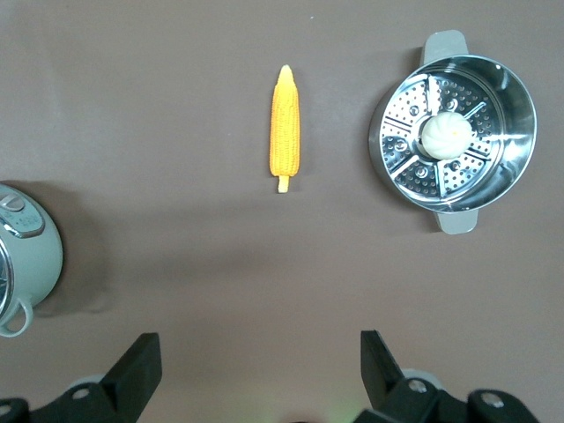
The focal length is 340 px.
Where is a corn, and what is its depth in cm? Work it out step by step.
Position in the image: (285, 118)
Edge pixels: (284, 66), (284, 192)
Apparent span = 192 - 66 = 126 px
True span ≈ 20.6 cm
Depth = focal length * true span / apparent span = 340 * 20.6 / 126 = 55.6 cm
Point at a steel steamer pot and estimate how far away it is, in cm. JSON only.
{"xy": [455, 81], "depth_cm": 57.2}
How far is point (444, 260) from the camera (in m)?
0.629
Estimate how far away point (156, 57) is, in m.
0.576
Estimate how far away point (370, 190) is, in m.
0.610
